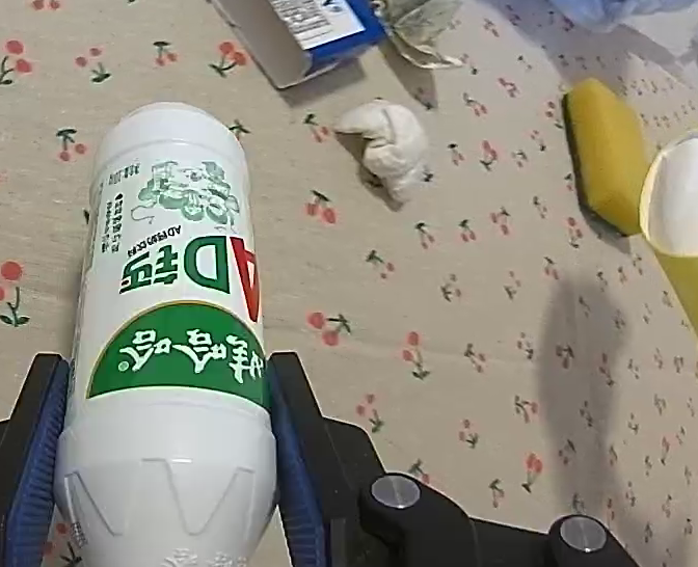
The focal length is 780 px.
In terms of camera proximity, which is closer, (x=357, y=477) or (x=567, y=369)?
(x=357, y=477)

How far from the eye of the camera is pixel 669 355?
1.336ft

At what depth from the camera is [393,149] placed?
25.4cm

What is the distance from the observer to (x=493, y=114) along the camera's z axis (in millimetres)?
347

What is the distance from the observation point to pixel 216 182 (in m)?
0.121

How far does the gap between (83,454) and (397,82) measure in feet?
0.841

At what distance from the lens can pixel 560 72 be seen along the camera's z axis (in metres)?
0.423

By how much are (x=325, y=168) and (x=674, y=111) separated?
491 millimetres

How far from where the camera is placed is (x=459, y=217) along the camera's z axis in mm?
297

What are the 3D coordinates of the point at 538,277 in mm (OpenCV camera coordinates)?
(100, -1, 325)

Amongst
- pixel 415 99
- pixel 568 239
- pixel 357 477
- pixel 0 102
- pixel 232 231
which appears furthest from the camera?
pixel 568 239

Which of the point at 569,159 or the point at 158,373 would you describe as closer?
the point at 158,373

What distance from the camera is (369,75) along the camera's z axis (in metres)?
0.289

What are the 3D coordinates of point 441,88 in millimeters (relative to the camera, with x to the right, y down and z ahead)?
(52, -98, 323)

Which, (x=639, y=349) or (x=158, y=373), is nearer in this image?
(x=158, y=373)

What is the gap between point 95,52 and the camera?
201mm

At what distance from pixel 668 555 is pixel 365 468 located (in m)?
0.375

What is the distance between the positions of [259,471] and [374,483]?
19mm

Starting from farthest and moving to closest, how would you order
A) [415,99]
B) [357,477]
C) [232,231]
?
[415,99] > [232,231] > [357,477]

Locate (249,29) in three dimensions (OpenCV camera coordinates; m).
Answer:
(-0.037, -0.102, 0.241)

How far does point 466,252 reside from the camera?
0.964 feet

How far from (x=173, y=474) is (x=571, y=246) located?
1.043 ft

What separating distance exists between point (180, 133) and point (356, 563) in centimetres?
9.1
